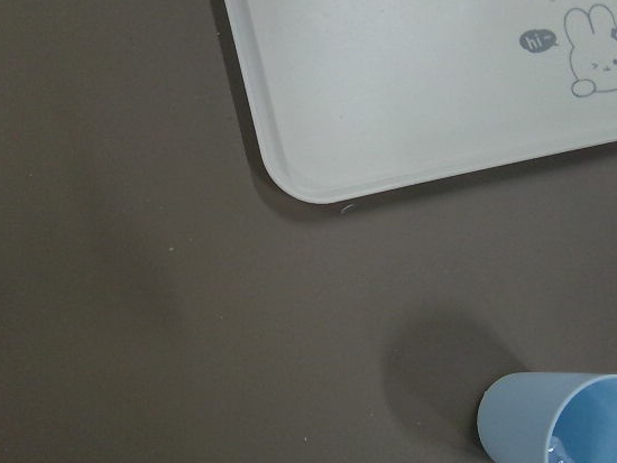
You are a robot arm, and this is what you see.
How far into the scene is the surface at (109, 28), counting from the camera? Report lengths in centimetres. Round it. approx. 30 cm
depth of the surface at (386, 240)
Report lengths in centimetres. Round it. approx. 31 cm
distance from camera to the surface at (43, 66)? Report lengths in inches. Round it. approx. 11 in
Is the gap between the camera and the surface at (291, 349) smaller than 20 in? yes
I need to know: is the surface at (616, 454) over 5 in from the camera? yes
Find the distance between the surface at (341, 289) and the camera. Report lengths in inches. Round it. approx. 12 in
